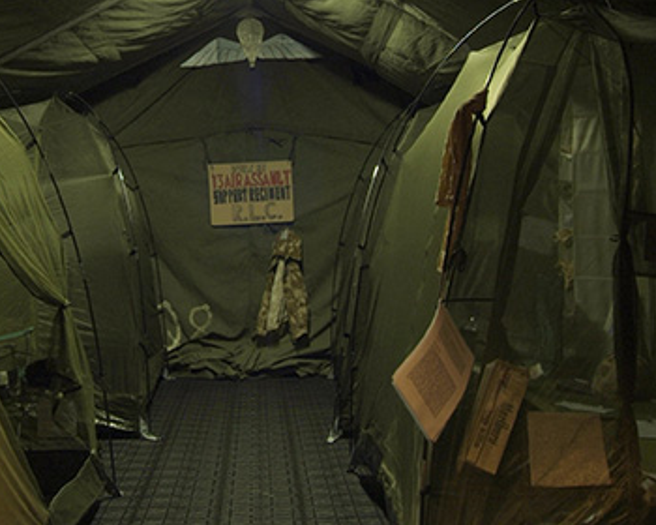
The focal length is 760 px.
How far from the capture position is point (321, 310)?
18.8 feet

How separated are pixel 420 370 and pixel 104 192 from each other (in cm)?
295

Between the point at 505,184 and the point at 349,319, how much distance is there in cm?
232

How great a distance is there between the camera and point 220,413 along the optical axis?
475 cm

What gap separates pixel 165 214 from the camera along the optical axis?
225 inches

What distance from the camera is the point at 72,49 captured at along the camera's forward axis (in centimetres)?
418

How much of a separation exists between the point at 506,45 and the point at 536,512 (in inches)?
53.5

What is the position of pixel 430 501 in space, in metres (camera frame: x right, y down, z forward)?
(0.27, 0.65, 2.20)

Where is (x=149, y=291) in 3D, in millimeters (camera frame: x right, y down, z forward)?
(-1257, 203, 5279)

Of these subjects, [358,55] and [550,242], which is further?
[358,55]

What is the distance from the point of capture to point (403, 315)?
9.82 ft

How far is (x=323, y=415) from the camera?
4698mm

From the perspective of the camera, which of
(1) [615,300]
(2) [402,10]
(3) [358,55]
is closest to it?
(1) [615,300]

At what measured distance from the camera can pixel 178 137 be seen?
5.70m

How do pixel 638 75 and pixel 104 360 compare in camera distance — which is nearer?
pixel 638 75

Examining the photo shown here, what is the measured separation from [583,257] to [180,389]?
11.3 ft

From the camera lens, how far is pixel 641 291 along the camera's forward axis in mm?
2604

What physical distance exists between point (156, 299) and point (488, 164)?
12.4 feet

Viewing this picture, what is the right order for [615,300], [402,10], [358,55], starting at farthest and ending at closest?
[358,55], [402,10], [615,300]

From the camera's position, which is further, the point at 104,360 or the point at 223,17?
the point at 223,17

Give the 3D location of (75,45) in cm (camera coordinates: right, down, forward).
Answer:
(-145, -124, 418)

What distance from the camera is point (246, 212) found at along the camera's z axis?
575cm

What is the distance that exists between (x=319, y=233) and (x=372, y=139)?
81 centimetres
